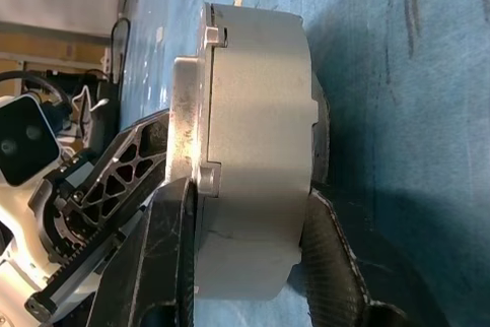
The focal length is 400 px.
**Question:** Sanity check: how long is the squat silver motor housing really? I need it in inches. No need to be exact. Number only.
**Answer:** 3

